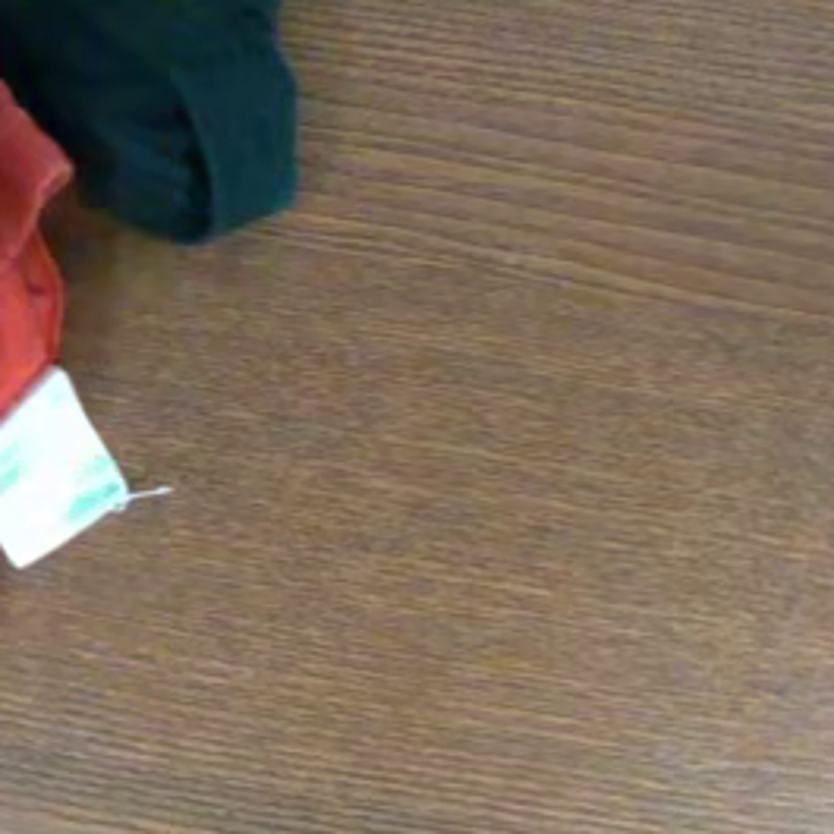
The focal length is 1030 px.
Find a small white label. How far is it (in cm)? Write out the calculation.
Position in the image: (51, 489)
Edges: (10, 417), (74, 533)
Size in pixels = √((74 - 10)² + (533 - 417)²) = 132 px
True size ≈ 3.1 cm
Distance = focal length × true size / size in pixels = 1030 × 3.1 / 132 = 24.2 cm
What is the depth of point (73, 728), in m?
0.237
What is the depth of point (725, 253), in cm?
24.6
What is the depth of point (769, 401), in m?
0.241
